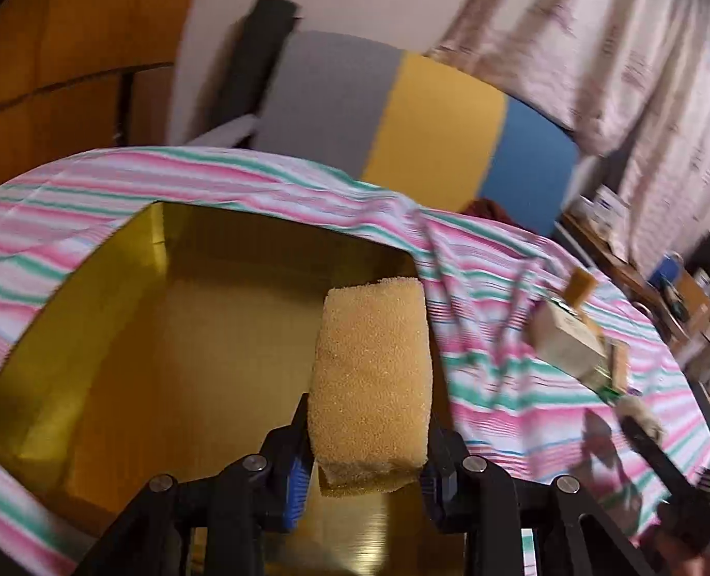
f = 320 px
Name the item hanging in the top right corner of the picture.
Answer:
It is a light-coloured curtain.
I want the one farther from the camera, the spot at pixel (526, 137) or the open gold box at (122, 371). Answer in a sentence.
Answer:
Out of the spot at pixel (526, 137) and the open gold box at (122, 371), the one further from the camera is the spot at pixel (526, 137).
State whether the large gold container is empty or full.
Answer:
The gold container looks empty.
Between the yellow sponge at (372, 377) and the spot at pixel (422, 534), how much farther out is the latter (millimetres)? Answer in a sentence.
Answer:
The depth gap between the yellow sponge at (372, 377) and the farther spot at pixel (422, 534) is 60 millimeters.
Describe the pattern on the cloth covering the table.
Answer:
Pink, green and white stripes
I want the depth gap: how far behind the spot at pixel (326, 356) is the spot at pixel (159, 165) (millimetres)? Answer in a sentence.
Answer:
The difference in camera distance, the spot at pixel (159, 165) minus the spot at pixel (326, 356), is 328 millimeters.
